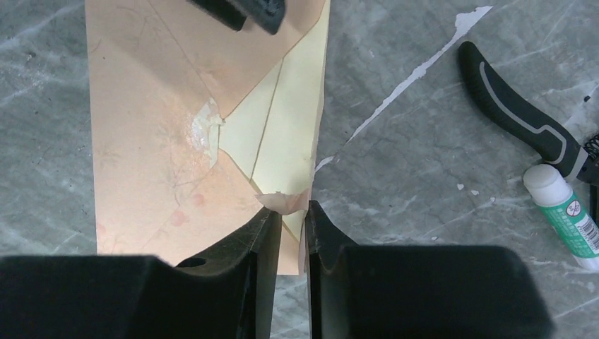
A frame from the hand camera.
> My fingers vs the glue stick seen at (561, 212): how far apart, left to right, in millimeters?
Around 154 mm right.
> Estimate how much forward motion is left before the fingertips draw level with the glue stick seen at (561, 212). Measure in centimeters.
About 1.2 cm, forward only.
